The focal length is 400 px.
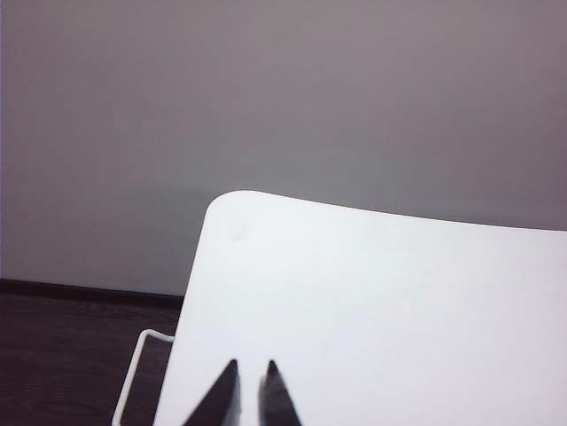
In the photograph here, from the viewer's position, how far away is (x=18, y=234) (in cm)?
99.2

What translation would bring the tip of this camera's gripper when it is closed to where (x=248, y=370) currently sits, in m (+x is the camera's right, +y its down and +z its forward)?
(-0.023, 0.079, 0.207)

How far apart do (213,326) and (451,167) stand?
0.654 m

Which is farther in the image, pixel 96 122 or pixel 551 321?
pixel 96 122

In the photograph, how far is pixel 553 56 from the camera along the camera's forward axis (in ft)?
2.212

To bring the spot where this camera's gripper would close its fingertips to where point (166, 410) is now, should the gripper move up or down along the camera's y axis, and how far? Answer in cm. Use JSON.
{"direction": "down", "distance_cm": 9.4}

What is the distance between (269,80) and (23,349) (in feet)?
3.301

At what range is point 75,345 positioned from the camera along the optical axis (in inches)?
44.64

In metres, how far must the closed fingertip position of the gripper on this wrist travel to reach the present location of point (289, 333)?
0.244

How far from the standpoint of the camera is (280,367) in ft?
1.006

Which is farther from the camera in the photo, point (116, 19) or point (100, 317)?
point (100, 317)

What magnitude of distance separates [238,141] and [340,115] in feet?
0.672

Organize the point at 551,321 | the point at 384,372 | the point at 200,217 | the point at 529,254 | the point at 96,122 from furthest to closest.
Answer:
the point at 200,217, the point at 96,122, the point at 529,254, the point at 551,321, the point at 384,372

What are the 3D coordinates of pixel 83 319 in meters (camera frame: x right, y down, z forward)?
(-0.612, 0.312, 1.194)

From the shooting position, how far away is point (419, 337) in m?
0.346

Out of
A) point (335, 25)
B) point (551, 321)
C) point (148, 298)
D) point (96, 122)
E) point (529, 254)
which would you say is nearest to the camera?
point (551, 321)

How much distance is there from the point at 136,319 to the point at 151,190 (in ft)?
1.710

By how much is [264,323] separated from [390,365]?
106 mm

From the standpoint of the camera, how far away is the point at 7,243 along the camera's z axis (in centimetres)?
101.7

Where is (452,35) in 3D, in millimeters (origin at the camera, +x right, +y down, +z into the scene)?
(262, -291, 657)

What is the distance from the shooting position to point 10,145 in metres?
0.815

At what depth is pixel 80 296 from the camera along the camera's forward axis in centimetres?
118.8

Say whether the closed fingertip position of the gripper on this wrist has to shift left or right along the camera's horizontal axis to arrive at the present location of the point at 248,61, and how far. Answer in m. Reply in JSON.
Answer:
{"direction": "left", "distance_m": 0.064}

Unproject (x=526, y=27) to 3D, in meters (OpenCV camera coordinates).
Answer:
(0.378, -0.300, 0.646)

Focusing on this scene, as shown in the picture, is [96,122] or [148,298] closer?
[96,122]

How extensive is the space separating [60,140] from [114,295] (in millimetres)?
531

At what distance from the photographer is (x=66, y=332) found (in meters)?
1.159
